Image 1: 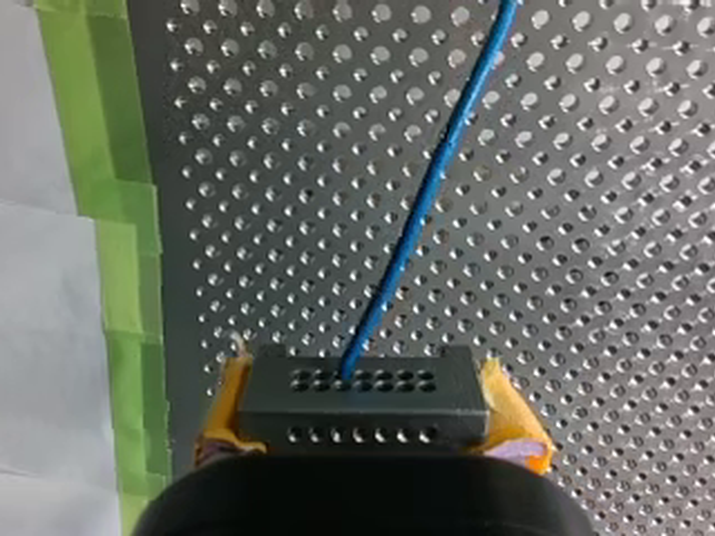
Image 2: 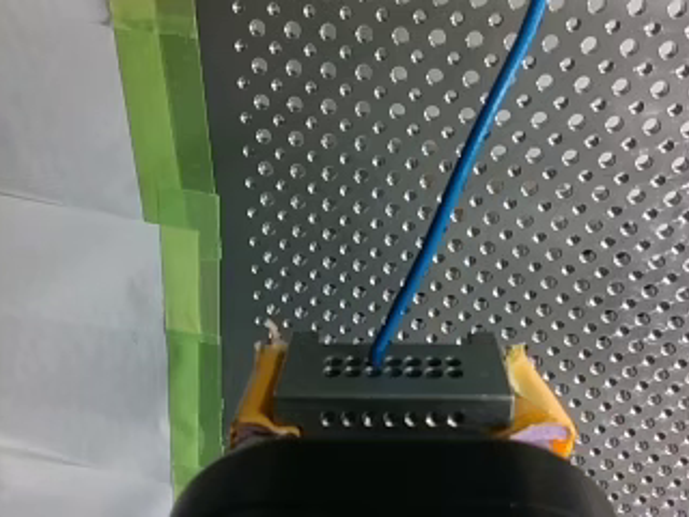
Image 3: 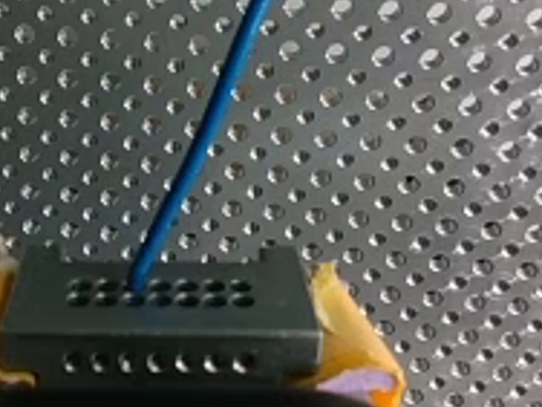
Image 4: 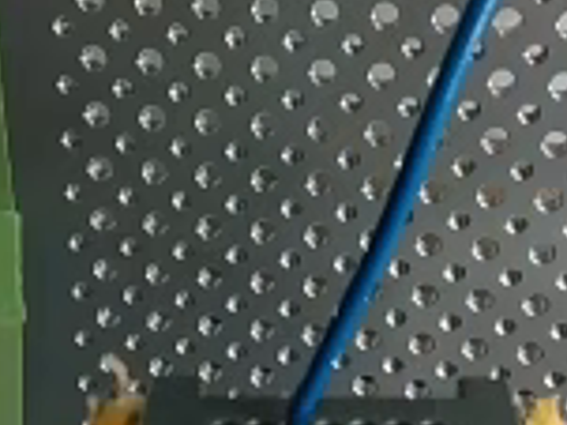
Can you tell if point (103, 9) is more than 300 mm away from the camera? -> Yes.
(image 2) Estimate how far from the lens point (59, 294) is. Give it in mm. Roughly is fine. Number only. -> 480
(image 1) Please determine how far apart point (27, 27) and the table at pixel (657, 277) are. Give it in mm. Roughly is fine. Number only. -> 380
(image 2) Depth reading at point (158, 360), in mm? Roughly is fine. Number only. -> 486
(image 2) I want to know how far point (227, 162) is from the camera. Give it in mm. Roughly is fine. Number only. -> 406
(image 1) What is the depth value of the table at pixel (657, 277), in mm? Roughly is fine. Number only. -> 396
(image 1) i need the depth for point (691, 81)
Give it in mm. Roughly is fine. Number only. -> 347
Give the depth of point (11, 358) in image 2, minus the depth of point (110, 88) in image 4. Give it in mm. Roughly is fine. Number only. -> 126
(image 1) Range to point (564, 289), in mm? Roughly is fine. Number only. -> 406
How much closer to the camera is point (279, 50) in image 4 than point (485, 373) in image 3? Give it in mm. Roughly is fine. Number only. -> 77
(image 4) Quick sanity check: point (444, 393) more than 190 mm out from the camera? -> Yes.
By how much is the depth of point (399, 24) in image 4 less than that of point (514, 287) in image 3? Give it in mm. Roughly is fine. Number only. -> 64
